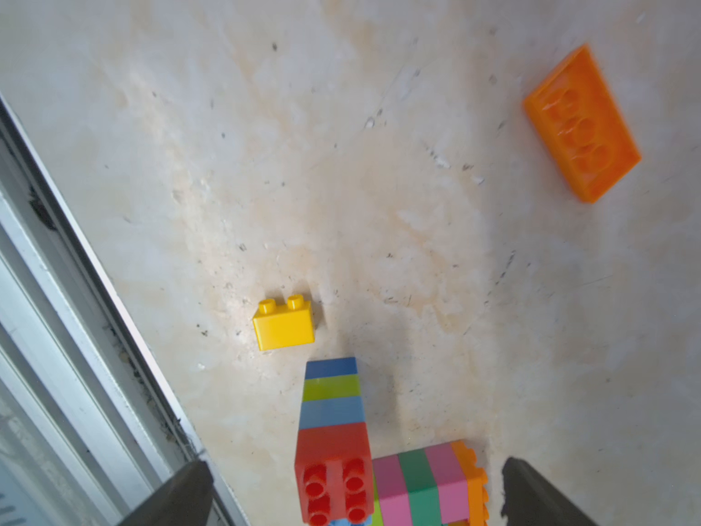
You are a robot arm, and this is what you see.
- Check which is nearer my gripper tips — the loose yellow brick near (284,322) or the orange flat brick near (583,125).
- The loose yellow brick
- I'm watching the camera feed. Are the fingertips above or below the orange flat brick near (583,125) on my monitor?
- Below
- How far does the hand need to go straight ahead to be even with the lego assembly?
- 5.9 cm
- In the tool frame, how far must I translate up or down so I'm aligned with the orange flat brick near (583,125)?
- 8.9 cm up
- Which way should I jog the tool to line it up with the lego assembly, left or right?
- Right
